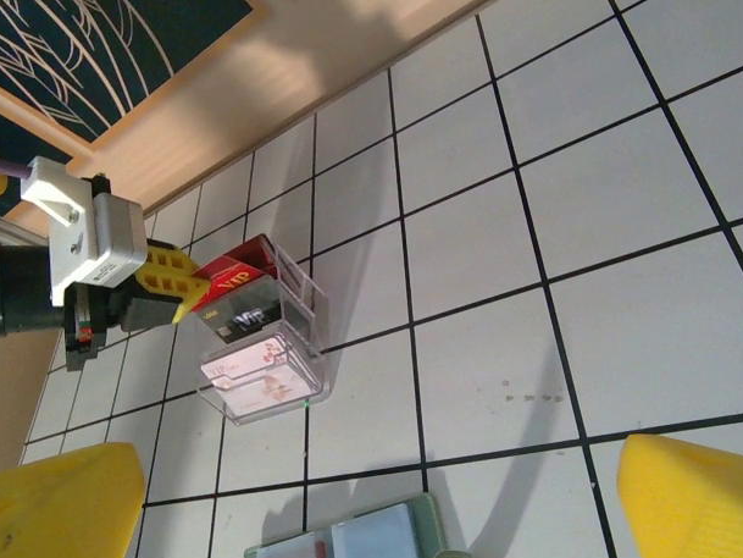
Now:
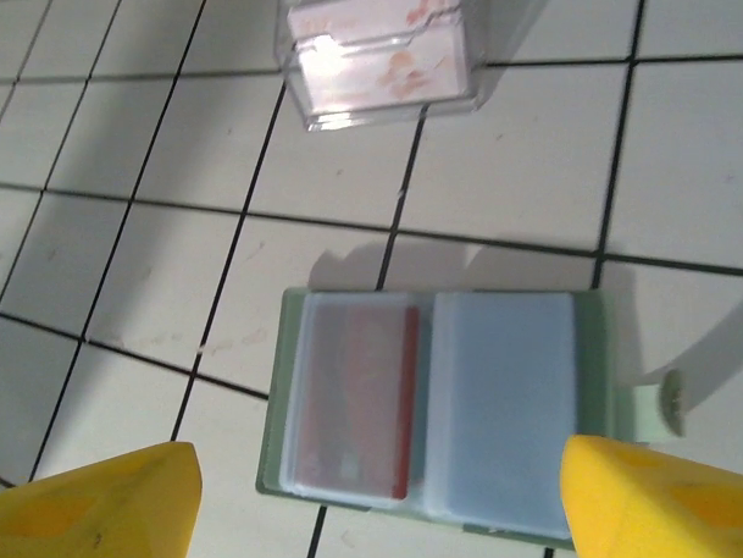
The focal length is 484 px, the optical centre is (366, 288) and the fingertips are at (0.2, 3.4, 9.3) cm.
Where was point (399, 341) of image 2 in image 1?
out of view
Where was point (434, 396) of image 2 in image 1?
out of view
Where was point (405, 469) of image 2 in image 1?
out of view
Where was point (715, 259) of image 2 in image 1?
[485, 448]
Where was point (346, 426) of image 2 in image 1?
out of view
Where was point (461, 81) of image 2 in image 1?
[310, 384]
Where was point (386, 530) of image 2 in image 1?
out of view
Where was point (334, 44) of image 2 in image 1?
[230, 379]
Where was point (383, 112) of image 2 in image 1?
[275, 409]
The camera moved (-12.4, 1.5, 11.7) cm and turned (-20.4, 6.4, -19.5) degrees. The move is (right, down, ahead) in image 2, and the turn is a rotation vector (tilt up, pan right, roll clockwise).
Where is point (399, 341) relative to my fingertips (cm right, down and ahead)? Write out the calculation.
In image 1: out of view, so can't triangulate
Depth by eye: about 22.5 cm
Right of the camera = (x - centre x) * depth / focal length = (399 - 366) * 22.5 / 484 = 1.5 cm
Down from the camera = (y - centre y) * depth / focal length = (341 - 288) * 22.5 / 484 = 2.5 cm
Offset = (right, down, depth) - fingertips = (1.5, 2.5, 22.5) - (0.2, 3.4, 9.3) = (1.3, -0.9, 13.2) cm
Would the fingertips close on that exact spot? no
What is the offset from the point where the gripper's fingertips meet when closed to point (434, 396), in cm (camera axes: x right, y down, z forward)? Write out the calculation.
In image 1: out of view, so can't triangulate
Depth by eye: about 21.4 cm
Right of the camera = (x - centre x) * depth / focal length = (434 - 366) * 21.4 / 484 = 3.0 cm
Down from the camera = (y - centre y) * depth / focal length = (396 - 288) * 21.4 / 484 = 4.8 cm
Offset = (right, down, depth) - fingertips = (3.0, 4.8, 21.4) - (0.2, 3.4, 9.3) = (2.8, 1.4, 12.1) cm
Would the fingertips close on that exact spot? no
